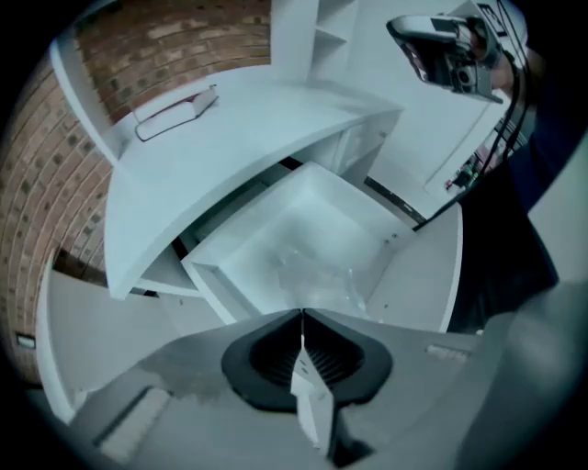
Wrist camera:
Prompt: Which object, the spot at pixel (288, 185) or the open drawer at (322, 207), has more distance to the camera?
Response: the open drawer at (322, 207)

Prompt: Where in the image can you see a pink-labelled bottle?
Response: I can't spot any pink-labelled bottle.

